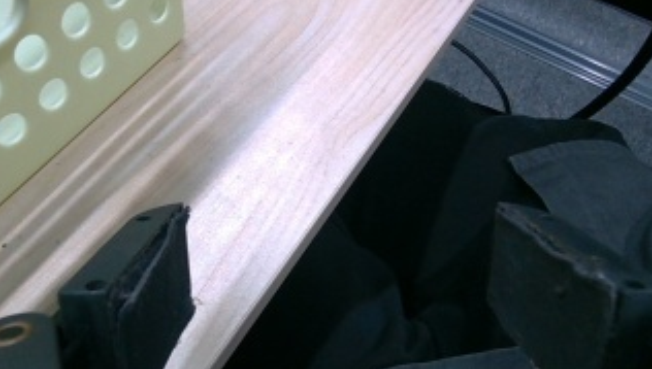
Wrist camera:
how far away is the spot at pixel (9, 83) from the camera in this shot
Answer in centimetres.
10.6 cm

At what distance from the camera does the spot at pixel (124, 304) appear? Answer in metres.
0.064 m

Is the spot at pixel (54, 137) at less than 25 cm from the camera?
yep

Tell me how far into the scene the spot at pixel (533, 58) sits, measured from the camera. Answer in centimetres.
112.0 cm

